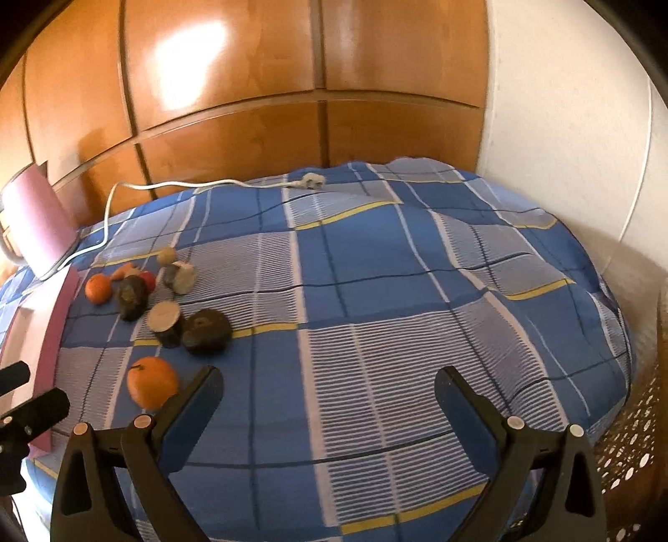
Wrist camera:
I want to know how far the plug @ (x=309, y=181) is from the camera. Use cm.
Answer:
The plug @ (x=309, y=181) sits about 38 cm away.
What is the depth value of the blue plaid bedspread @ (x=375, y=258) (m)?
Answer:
That's 0.26 m.
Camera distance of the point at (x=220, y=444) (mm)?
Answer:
About 130 mm.
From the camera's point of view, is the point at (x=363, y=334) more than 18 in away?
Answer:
no
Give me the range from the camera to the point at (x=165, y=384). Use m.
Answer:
0.14 m from the camera.
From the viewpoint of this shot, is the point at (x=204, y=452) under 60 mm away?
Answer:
no
